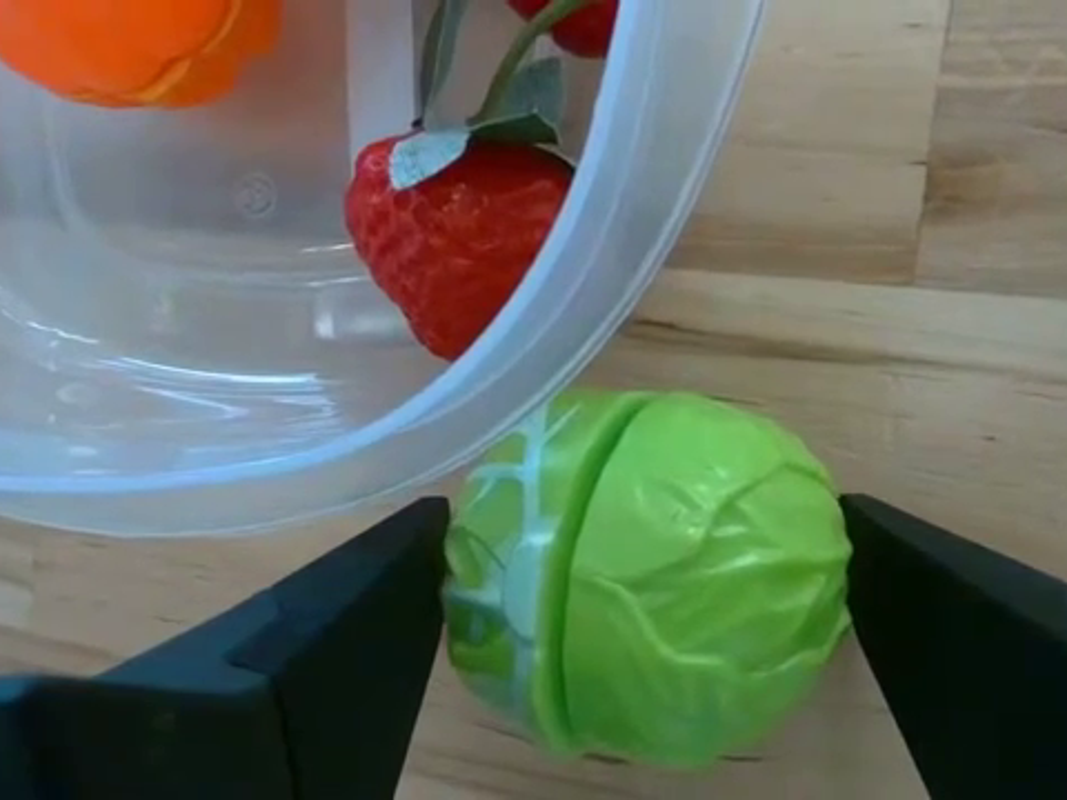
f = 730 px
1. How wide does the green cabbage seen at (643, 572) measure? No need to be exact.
5 cm.
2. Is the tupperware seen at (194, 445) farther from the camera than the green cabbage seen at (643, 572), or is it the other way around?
The tupperware.
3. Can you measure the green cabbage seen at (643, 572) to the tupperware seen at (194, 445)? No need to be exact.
10 cm.
